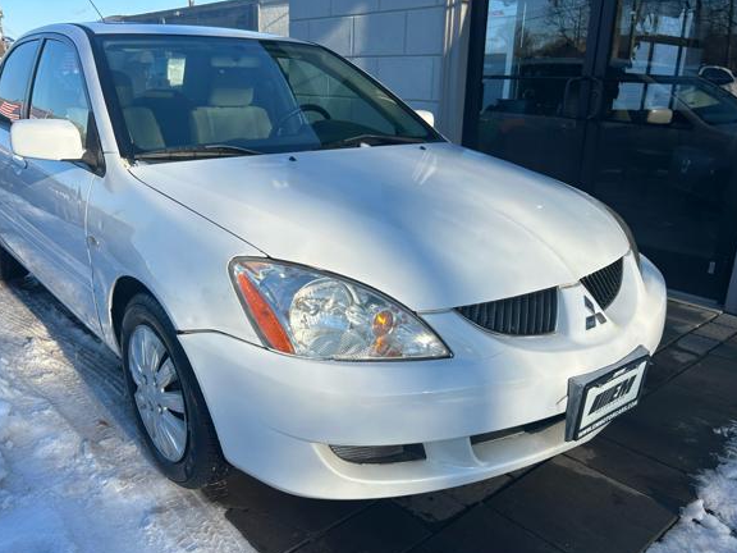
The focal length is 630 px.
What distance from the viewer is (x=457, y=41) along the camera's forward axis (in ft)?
17.7

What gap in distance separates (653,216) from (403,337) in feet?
11.3

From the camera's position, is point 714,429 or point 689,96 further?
point 689,96

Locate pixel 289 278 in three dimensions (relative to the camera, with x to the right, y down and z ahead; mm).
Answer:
(-216, 5, 1729)

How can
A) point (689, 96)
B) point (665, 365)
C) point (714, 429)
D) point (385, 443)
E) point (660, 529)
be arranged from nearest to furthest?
point (385, 443) → point (660, 529) → point (714, 429) → point (665, 365) → point (689, 96)

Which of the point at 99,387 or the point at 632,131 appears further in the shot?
the point at 632,131

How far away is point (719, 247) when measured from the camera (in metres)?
4.10

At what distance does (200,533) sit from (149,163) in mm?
1282

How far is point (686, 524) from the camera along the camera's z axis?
210cm

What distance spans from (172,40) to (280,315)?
5.83ft

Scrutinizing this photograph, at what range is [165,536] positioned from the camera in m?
1.98

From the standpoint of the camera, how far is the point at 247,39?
10.3 ft

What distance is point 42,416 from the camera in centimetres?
261

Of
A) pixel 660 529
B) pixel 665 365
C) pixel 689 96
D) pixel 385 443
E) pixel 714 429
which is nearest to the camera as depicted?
pixel 385 443

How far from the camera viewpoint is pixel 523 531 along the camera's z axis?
2064 mm

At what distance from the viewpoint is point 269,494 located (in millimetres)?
2209

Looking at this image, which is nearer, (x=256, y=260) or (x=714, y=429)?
(x=256, y=260)

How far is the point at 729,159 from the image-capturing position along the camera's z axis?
4001mm

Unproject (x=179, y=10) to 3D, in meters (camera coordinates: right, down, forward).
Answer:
(-7.79, -10.95, 26.02)

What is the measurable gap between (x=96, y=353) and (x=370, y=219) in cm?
199

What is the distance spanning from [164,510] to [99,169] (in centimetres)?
125

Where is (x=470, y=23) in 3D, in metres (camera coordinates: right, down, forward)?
(0.87, -2.16, 5.42)

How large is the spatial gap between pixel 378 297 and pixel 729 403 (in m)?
2.12
